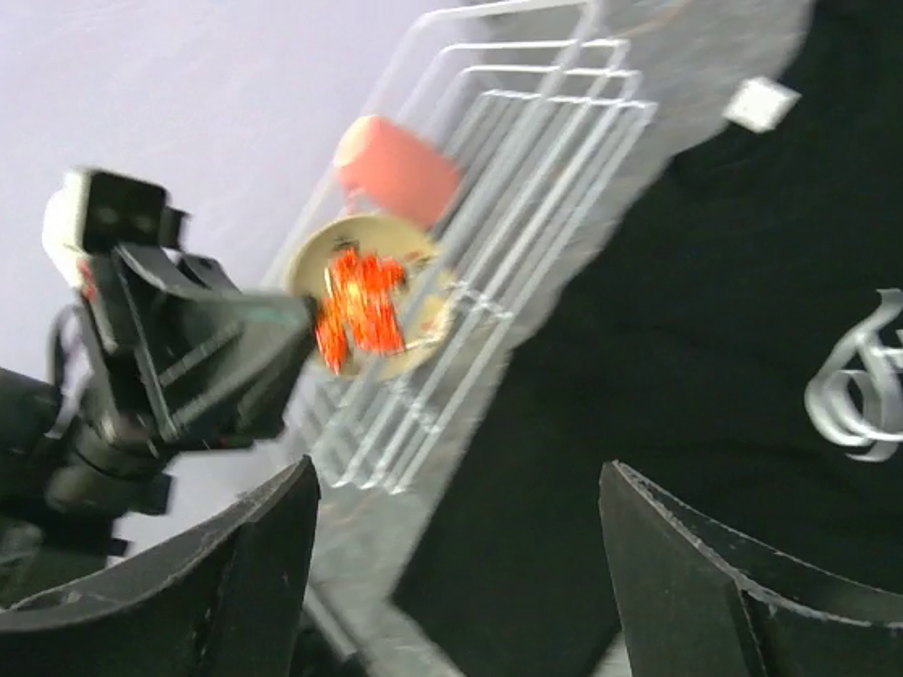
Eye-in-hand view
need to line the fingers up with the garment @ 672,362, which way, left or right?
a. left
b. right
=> b. right
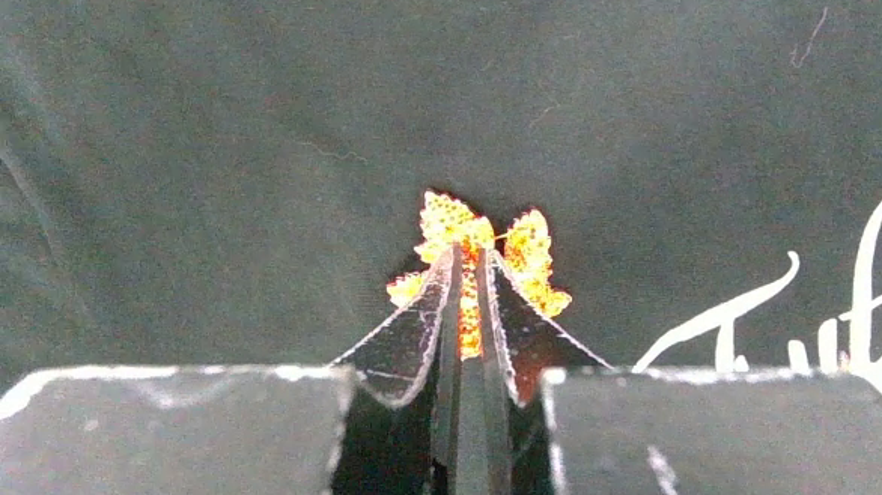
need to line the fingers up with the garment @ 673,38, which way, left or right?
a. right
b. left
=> a. right
